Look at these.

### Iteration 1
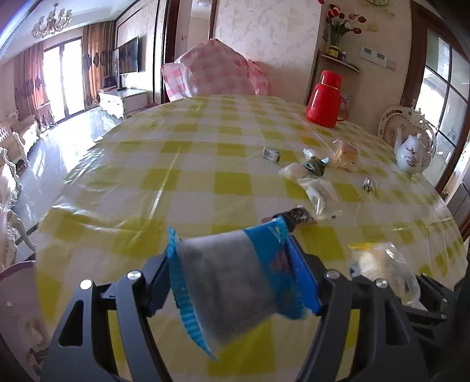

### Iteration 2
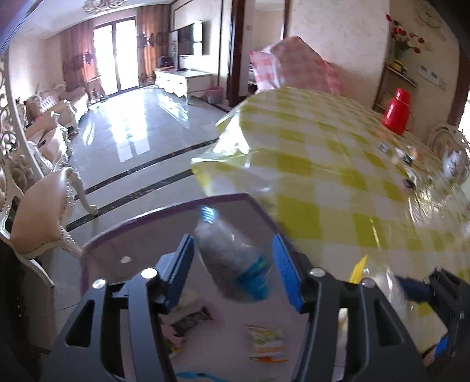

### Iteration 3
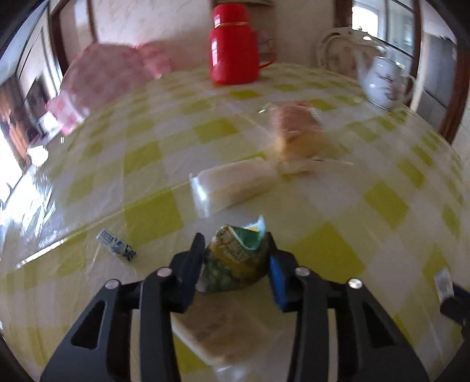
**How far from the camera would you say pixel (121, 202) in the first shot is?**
about 22 centimeters

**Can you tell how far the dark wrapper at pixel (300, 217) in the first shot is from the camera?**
about 21 centimeters

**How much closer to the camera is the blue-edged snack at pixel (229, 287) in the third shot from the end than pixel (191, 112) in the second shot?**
236 centimeters

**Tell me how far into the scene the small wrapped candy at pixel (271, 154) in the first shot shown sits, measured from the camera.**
about 34 centimeters

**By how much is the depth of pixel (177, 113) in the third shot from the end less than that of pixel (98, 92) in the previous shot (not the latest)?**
241 centimeters

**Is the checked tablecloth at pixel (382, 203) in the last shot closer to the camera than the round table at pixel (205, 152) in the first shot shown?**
yep

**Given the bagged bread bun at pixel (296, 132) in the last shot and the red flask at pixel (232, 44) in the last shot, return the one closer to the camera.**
the bagged bread bun

